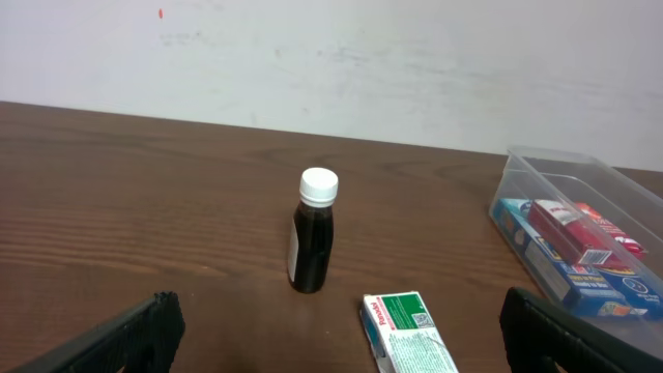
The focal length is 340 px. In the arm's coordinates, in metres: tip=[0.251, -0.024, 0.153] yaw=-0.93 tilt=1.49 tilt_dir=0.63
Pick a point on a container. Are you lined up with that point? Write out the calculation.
Container: at (611, 296)
Going straight down, the gripper lands: below the image
Error right in the image ≈ 0.289 m
Error up in the image ≈ 0.154 m
Image right, in the arm's axes = (cos(yaw), sin(yaw)) = (cos(-0.93), sin(-0.93)) = (0.598, -0.802)
Image up, in the arm's axes = (-sin(yaw), cos(yaw)) = (0.802, 0.598)
Move = error right · image right + error up · image up = 0.289 · (0.598, -0.802) + 0.154 · (0.802, 0.598) = (0.296, -0.140) m
New position = tip + move = (0.251, -0.024) + (0.296, -0.140) = (0.547, -0.164) m
Length of the move = √(0.296² + (-0.140)²) = 0.327 m
Lined up (within 0.02 m)? 0.327 ≥ 0.02, so no
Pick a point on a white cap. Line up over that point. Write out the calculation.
White cap: at (318, 187)
Going straight down, the gripper lands: below the image
Error right in the image ≈ -0.002 m
Error up in the image ≈ 0.158 m
Image right, in the arm's axes = (cos(yaw), sin(yaw)) = (cos(-0.93), sin(-0.93)) = (0.598, -0.802)
Image up, in the arm's axes = (-sin(yaw), cos(yaw)) = (0.802, 0.598)
Move = error right · image right + error up · image up = -0.002 · (0.598, -0.802) + 0.158 · (0.802, 0.598) = (0.126, 0.096) m
New position = tip + move = (0.251, -0.024) + (0.126, 0.096) = (0.377, 0.072) m
Length of the move = √(0.126² + 0.096²) = 0.158 m
Lined up already (within 0.02 m)? 0.158 ≥ 0.02, so no
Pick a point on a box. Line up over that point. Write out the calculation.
Box: at (408, 347)
Going straight down, the gripper lands: below the image
Error right in the image ≈ 0.079 m
Error up in the image ≈ 0.084 m
Image right, in the arm's axes = (cos(yaw), sin(yaw)) = (cos(-0.93), sin(-0.93)) = (0.598, -0.802)
Image up, in the arm's axes = (-sin(yaw), cos(yaw)) = (0.802, 0.598)
Move = error right · image right + error up · image up = 0.079 · (0.598, -0.802) + 0.084 · (0.802, 0.598) = (0.115, -0.013) m
New position = tip + move = (0.251, -0.024) + (0.115, -0.013) = (0.366, -0.037) m
Length of the move = √(0.115² + (-0.013)²) = 0.116 m
Lined up already (within 0.02 m)? 0.116 ≥ 0.02, so no
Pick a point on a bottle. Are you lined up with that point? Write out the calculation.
Bottle: at (312, 234)
Going straight down, the gripper lands: below the image
Error right in the image ≈ 0.000 m
Error up in the image ≈ 0.154 m
Image right, in the arm's axes = (cos(yaw), sin(yaw)) = (cos(-0.93), sin(-0.93)) = (0.598, -0.802)
Image up, in the arm's axes = (-sin(yaw), cos(yaw)) = (0.802, 0.598)
Move = error right · image right + error up · image up = 0.000 · (0.598, -0.802) + 0.154 · (0.802, 0.598) = (0.124, 0.092) m
New position = tip + move = (0.251, -0.024) + (0.124, 0.092) = (0.375, 0.068) m
Length of the move = √(0.124² + 0.092²) = 0.154 m
Lined up (within 0.02 m)? 0.154 ≥ 0.02, so no
